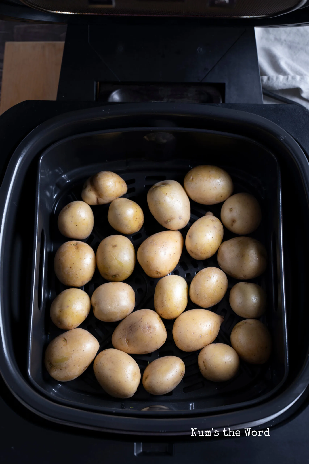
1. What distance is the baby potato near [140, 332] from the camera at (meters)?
0.496 m.
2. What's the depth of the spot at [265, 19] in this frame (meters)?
0.538 m.
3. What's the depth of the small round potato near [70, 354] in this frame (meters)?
0.488 m.
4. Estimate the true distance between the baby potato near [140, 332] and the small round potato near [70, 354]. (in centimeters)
6.7 cm.
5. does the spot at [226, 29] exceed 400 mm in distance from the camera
Yes.
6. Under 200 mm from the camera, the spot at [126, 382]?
No.
